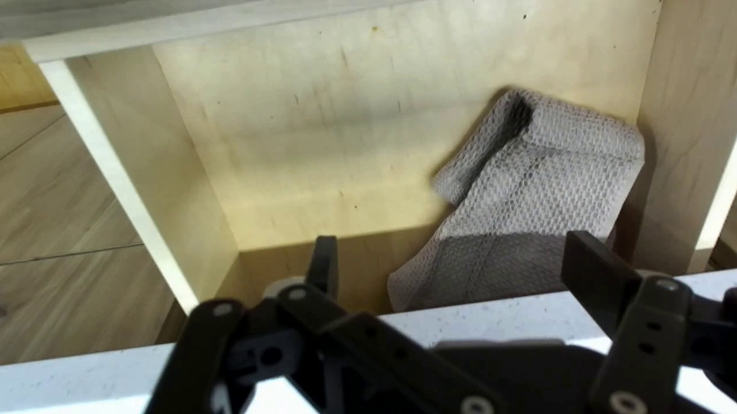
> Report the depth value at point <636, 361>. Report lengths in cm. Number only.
8.2
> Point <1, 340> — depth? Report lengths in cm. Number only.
33.5
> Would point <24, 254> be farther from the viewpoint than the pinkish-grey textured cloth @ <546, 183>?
yep
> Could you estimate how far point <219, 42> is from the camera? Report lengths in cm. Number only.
28.3
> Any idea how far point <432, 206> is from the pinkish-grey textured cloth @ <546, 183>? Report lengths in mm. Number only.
97
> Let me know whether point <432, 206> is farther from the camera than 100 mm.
yep
